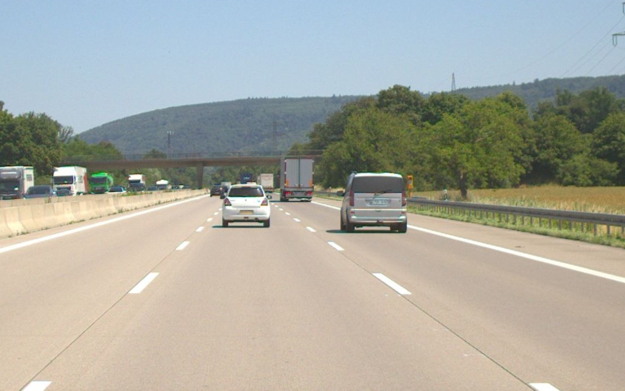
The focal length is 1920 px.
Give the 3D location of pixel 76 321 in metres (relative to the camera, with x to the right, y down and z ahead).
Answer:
(-2.57, 1.36, 20.83)

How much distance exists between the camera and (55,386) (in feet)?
47.0

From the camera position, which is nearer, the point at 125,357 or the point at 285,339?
the point at 125,357

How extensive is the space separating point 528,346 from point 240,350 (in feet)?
8.89

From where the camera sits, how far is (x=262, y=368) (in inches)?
619

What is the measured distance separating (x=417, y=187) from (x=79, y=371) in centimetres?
4367

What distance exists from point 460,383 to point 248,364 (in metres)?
2.17

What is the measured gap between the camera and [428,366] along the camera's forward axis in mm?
16056

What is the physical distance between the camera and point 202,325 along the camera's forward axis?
66.2ft

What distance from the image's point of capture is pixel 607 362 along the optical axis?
53.9ft

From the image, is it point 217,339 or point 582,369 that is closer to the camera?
point 582,369

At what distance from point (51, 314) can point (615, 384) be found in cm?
901

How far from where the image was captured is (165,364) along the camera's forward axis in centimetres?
1607

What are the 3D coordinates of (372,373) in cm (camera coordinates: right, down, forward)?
(48, 141, 1540)

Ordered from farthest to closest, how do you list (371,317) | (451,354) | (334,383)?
1. (371,317)
2. (451,354)
3. (334,383)

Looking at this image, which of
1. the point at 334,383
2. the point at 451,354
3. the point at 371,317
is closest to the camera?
the point at 334,383

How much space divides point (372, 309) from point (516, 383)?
27.2 ft

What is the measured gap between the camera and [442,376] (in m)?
15.3

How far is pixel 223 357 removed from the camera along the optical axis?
16.9 meters

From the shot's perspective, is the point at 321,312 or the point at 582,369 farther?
the point at 321,312

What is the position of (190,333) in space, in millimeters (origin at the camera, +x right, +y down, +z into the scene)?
(-1227, 1378, 19295)

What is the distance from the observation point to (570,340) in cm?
1876

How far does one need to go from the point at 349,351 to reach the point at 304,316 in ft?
15.1
